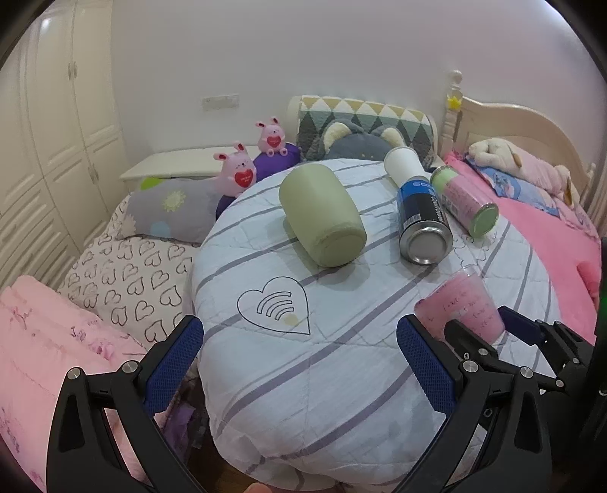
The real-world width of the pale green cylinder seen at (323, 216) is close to 3 inches.
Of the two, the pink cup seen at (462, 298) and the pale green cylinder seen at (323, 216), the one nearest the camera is the pink cup.
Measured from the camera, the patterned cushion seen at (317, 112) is 37 inches away.
